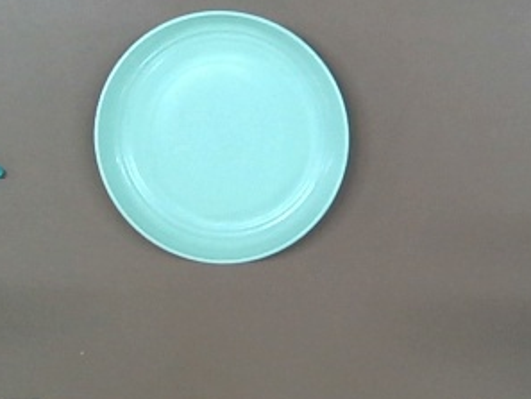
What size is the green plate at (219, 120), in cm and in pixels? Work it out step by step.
True size: about 19.8 cm
Edges: (95, 136), (347, 136)
Apparent size = 347 - 95 = 252 px
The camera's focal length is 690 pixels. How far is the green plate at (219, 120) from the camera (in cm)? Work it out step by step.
Depth = focal length * true size / apparent size = 690 * 19.8 / 252 = 54.2 cm
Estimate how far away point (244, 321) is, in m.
0.588
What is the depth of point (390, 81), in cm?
55.6
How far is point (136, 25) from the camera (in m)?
0.554
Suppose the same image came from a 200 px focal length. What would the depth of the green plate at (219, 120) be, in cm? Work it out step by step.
Depth = focal length * true size / apparent size = 200 * 19.8 / 252 = 15.7 cm
